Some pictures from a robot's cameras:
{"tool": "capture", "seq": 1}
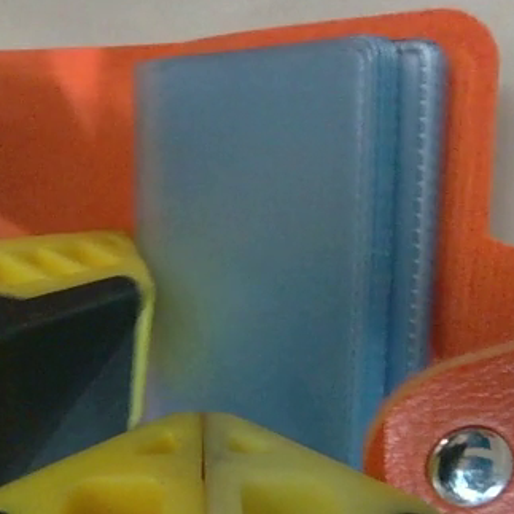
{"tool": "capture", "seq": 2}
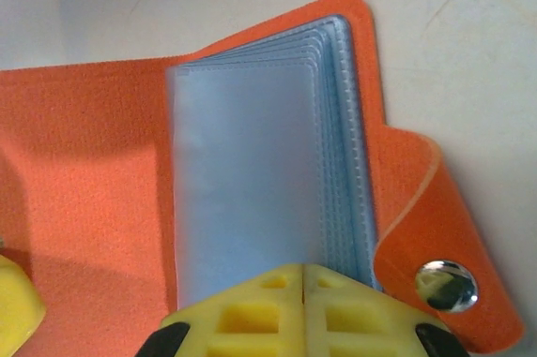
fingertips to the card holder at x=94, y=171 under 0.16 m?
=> yes
